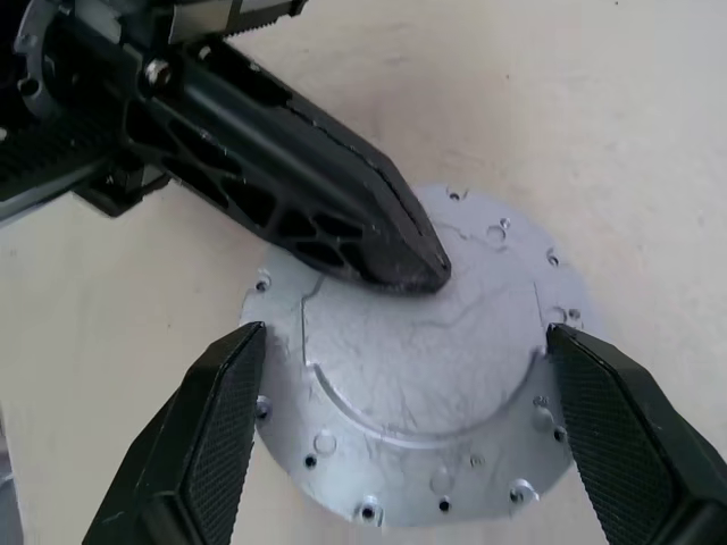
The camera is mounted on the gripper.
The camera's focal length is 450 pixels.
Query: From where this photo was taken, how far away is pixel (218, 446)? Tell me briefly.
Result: Measured from the camera, pixel (218, 446) is 7.1 cm away.
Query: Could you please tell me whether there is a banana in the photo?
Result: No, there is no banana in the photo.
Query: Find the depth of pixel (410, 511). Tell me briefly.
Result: Pixel (410, 511) lies at roughly 9.1 cm from the camera.
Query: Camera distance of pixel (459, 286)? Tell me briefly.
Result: The camera depth at pixel (459, 286) is 10.8 cm.
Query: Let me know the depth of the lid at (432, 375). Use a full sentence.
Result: The lid at (432, 375) appears at a camera distance of 10.1 cm.
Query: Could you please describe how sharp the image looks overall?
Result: Slightly soft and grainy
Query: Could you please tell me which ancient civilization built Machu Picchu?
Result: The Inca
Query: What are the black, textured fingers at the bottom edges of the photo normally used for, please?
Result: Gripping and holding objects
